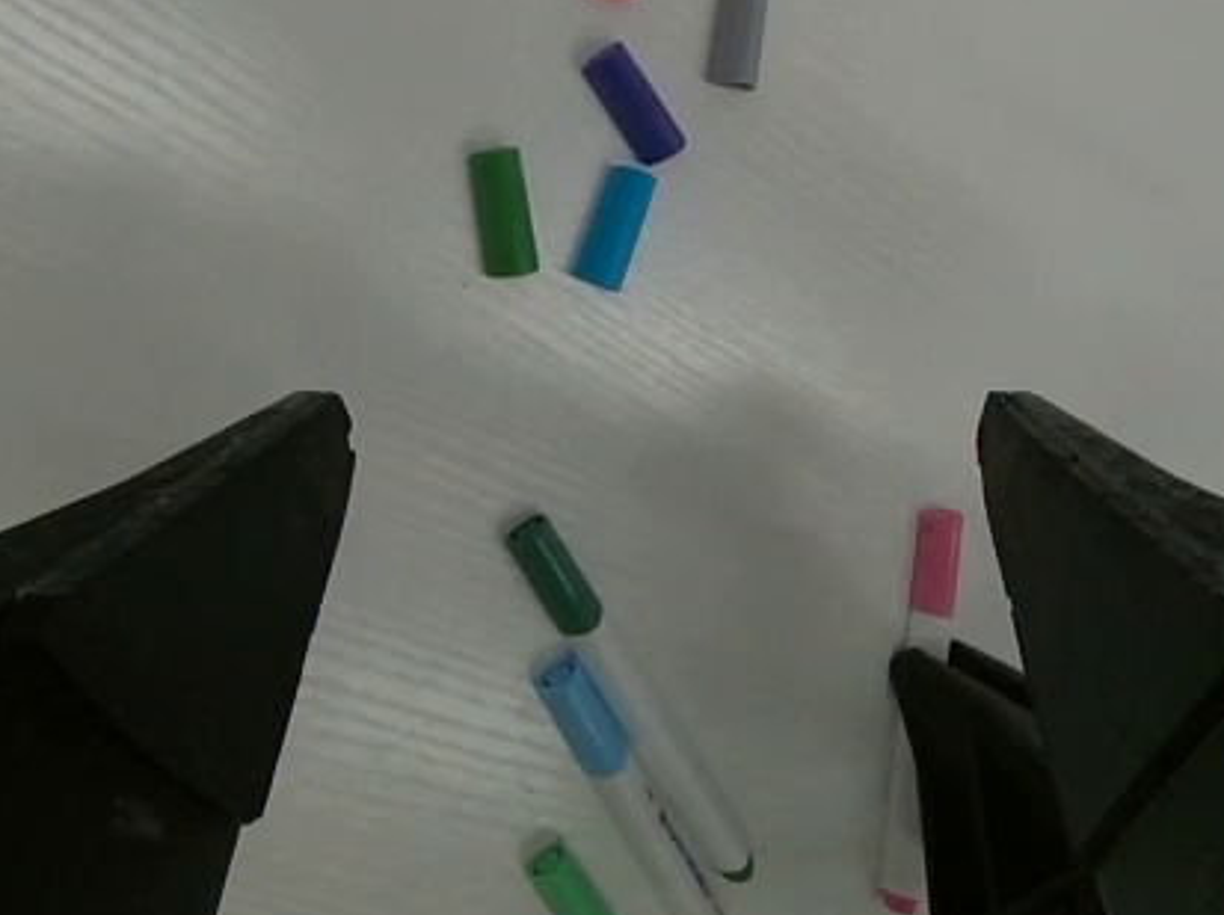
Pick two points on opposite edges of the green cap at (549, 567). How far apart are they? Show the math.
True size ≈ 3.3 cm
Edges: (520, 521), (589, 632)
Apparent size = sqrt((589 - 520)^2 + (632 - 521)^2) = 131 px
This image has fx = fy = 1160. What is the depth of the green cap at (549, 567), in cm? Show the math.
Distance from the camera = focal length * true size / apparent size = 1160 * 3.3 / 131 = 29.2 cm
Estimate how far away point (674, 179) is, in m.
0.298
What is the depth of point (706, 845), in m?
0.313
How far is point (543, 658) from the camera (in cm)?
29.2
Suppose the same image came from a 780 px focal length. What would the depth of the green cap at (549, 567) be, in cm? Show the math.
Distance from the camera = focal length * true size / apparent size = 780 * 3.3 / 131 = 19.6 cm
